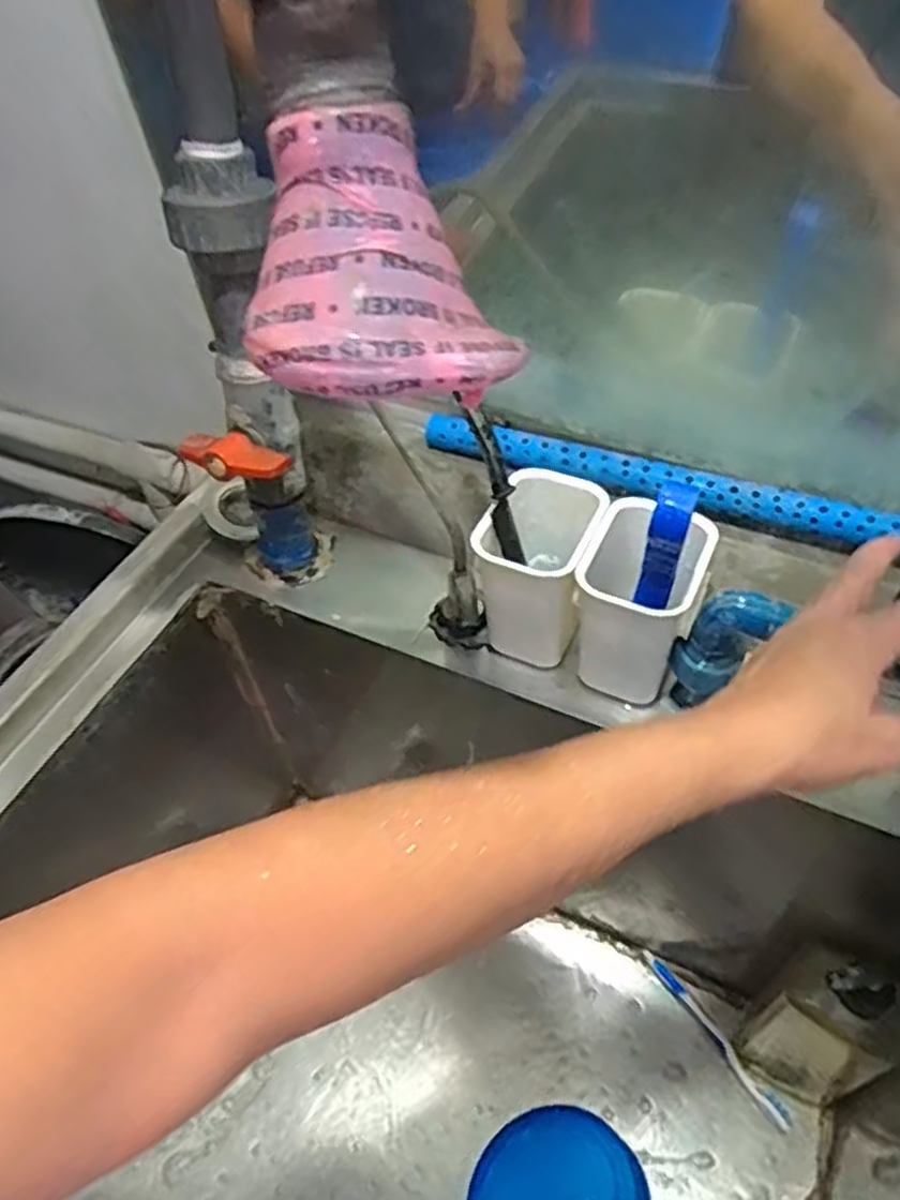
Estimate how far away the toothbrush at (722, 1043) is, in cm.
76.8
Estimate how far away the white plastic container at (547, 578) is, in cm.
57.2
